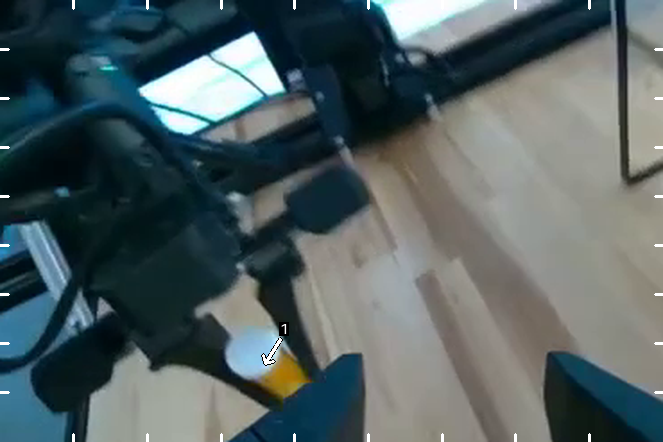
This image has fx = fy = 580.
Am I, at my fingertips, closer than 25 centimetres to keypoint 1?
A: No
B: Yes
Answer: B
